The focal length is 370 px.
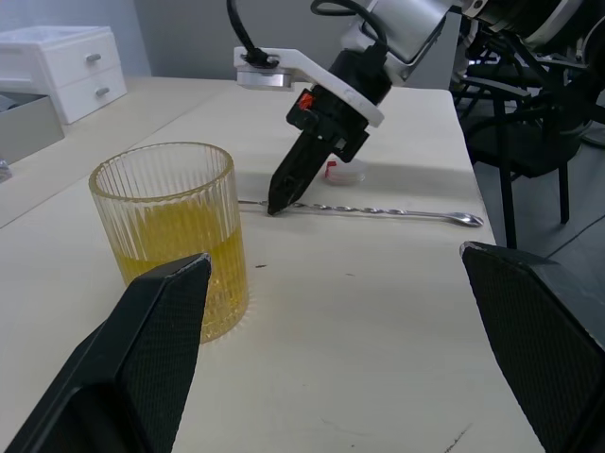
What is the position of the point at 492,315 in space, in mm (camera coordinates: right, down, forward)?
(44, 21, 87)

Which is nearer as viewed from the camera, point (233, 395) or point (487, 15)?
point (233, 395)

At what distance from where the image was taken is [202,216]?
177mm

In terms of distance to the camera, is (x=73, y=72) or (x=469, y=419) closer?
(x=469, y=419)

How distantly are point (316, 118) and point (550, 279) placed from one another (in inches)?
8.87

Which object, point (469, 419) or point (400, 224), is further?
point (400, 224)

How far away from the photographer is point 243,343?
0.214 m

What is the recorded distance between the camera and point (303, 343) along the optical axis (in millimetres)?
211

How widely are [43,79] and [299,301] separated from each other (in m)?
0.462

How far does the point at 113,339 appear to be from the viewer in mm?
61

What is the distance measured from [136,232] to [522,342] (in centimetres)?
15.6

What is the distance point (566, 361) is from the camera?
6.2 centimetres

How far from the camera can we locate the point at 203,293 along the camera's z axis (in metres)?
0.095

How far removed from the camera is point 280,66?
25.5 cm

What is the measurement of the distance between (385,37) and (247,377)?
23.6cm

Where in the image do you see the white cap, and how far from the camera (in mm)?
[342,170], 368 mm

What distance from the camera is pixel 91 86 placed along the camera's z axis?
0.532m

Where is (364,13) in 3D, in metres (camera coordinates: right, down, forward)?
(0.042, -0.145, 0.254)
